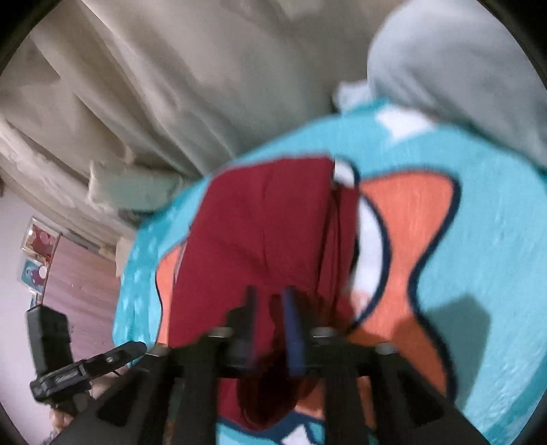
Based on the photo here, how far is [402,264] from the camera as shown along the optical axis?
0.151 metres

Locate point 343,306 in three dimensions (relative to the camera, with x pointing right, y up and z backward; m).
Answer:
(0.063, -0.062, -0.168)

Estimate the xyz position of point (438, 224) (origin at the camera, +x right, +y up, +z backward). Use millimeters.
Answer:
(145, 9, -141)

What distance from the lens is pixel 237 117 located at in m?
0.358

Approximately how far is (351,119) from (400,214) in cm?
17.0

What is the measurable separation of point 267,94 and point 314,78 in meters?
0.085

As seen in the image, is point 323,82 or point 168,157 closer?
point 323,82

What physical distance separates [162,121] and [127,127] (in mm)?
91

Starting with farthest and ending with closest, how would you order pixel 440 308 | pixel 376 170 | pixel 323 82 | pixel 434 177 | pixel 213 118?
pixel 213 118 → pixel 323 82 → pixel 376 170 → pixel 434 177 → pixel 440 308

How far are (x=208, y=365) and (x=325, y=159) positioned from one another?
193 mm

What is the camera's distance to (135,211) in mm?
592

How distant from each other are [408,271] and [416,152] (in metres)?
0.132

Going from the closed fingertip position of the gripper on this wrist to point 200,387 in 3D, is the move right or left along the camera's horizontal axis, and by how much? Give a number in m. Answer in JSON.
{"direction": "left", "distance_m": 0.024}

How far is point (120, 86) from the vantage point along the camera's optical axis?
10.35 inches

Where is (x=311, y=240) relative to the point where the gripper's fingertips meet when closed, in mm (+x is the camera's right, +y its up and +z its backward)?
(33, 32, -42)

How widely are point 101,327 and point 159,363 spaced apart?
6.196 feet

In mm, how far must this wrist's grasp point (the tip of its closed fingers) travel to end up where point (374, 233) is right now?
114

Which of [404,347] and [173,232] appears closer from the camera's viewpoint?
[404,347]

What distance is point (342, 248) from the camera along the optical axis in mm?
171

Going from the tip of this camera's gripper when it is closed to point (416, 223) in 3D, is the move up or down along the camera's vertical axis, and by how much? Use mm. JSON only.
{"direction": "up", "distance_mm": 46}

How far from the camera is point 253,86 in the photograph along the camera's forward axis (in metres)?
0.288

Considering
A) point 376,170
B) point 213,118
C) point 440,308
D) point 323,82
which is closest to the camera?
point 440,308

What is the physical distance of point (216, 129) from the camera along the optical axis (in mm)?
388

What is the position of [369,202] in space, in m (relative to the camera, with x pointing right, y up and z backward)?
(0.100, 0.032, -0.195)

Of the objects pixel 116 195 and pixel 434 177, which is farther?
pixel 116 195

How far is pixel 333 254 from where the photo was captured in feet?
0.551

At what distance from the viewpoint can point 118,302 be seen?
58.0 cm
